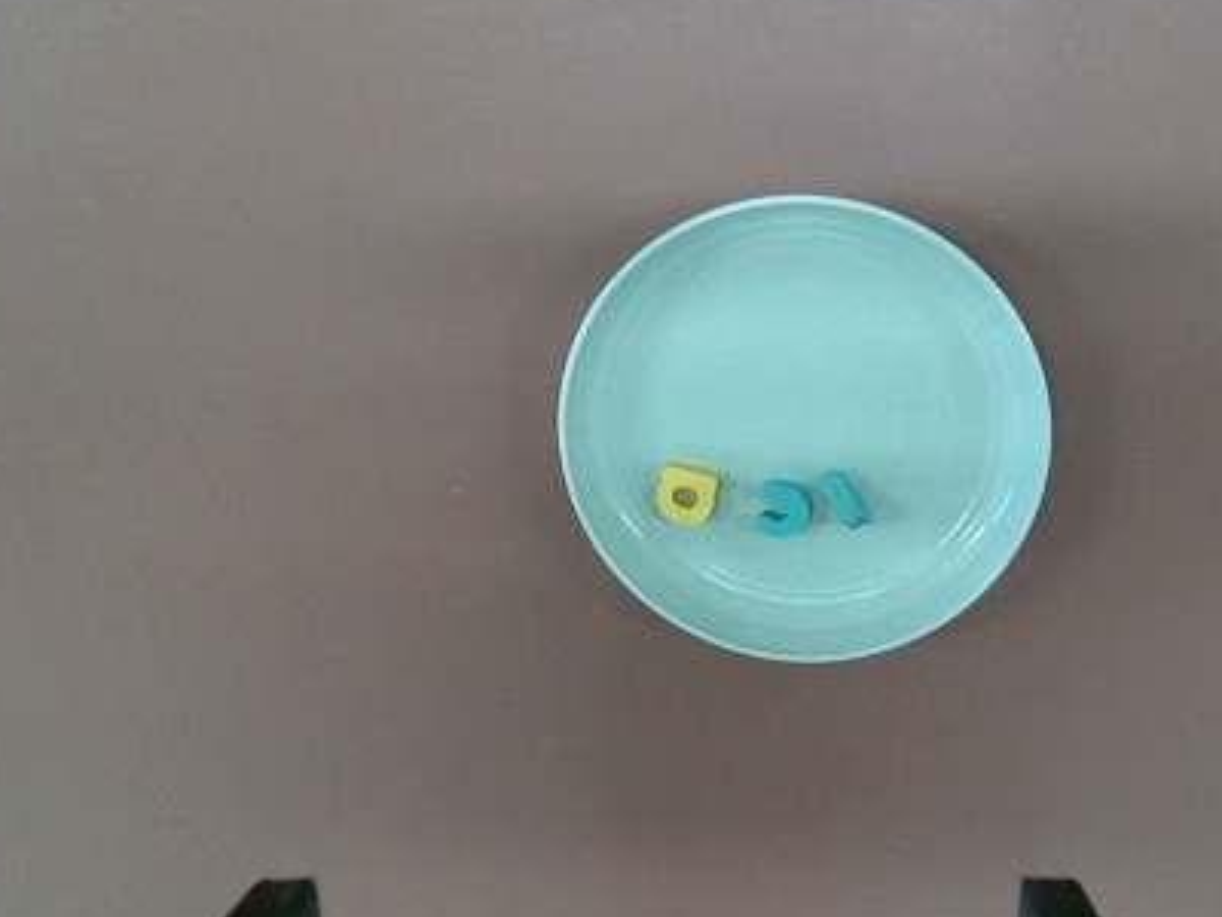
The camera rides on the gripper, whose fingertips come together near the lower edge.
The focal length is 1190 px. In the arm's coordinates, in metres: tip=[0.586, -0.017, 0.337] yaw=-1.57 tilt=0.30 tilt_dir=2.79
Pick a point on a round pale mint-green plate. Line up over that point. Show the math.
Round pale mint-green plate: pixel (795, 337)
Going straight down, the gripper lands at: (810, 307)
Offset right in the picture ≈ -0.006 m
Offset up in the picture ≈ -0.013 m
Picture right, in the arm's axes = (cos(yaw), sin(yaw)) = (cos(-1.57), sin(-1.57)) = (0.001, -1.000)
Picture up, in the arm's axes = (-sin(yaw), cos(yaw)) = (1.000, 0.001)
Move = offset right × picture right + offset up × picture up = -0.006 × (0.001, -1.000) + (-0.013) × (1.000, 0.001) = (-0.013, 0.006) m
Target = tip + move = (0.586, -0.017) + (-0.013, 0.006) = (0.573, -0.011) m
Length of the move = √((-0.013)² + 0.006²) = 0.014 m
Lined up before moving (within 0.02 m)? 0.014 < 0.02, so yes
